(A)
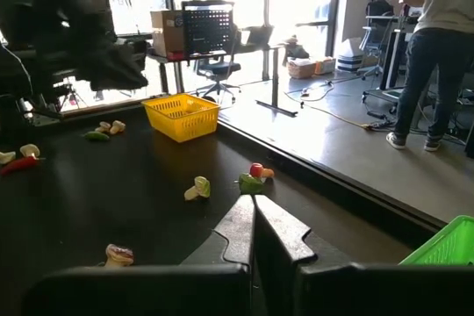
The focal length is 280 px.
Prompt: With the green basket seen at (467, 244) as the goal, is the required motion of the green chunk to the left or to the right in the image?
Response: Right

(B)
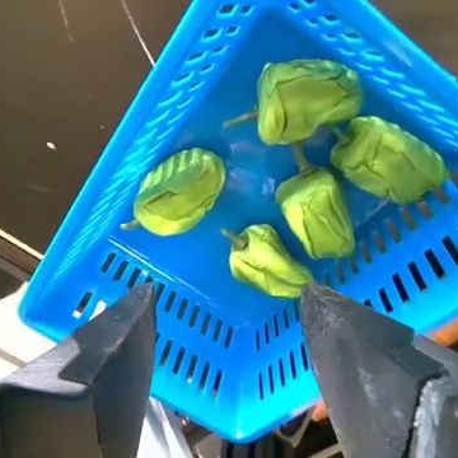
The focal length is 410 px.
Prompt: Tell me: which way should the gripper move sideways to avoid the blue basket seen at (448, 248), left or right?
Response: Left

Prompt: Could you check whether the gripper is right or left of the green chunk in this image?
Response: Left

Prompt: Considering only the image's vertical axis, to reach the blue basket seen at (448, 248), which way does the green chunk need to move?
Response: Down

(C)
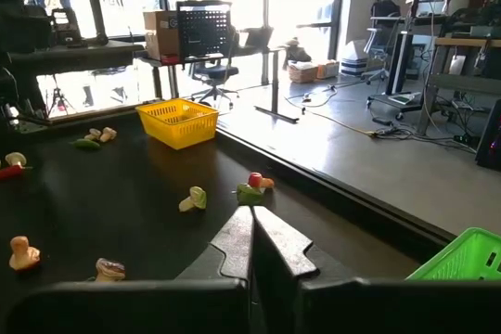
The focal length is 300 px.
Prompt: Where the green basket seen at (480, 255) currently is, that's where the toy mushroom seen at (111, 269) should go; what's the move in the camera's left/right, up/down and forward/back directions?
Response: Right 0.317 meters, up 0.022 meters, back 0.031 meters

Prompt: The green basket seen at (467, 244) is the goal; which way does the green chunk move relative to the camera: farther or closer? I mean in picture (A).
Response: Closer

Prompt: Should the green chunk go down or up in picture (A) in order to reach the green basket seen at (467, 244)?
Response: Down

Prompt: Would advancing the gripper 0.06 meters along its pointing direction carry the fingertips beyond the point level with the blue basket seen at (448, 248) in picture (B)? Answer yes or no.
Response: Yes

